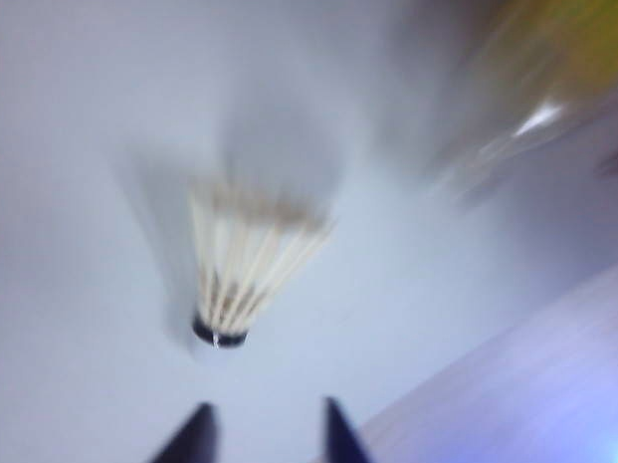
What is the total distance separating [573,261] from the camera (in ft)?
0.79

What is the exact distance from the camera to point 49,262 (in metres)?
0.22

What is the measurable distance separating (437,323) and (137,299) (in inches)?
6.10

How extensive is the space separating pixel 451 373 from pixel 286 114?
0.668ft

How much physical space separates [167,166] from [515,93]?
0.560ft

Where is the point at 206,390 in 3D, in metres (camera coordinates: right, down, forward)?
(-0.053, 0.082, 0.235)

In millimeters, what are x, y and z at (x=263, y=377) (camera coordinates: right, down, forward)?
(-24, 76, 236)

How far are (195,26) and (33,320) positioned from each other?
0.16 metres

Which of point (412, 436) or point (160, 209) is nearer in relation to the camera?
point (160, 209)

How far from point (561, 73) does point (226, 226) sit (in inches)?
6.47

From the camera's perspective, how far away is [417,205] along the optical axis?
231mm

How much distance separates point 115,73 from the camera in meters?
0.21

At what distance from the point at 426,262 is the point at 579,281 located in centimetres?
8.6

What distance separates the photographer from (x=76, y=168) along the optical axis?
8.49 inches

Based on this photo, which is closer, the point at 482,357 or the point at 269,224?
the point at 269,224

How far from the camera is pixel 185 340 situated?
0.758 ft

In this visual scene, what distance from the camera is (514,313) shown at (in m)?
0.24

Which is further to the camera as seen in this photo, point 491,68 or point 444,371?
point 444,371

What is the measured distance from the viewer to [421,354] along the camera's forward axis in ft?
0.79

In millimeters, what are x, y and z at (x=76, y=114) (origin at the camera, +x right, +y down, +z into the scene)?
(-107, -54, 211)

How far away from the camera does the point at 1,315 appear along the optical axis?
22.3 cm
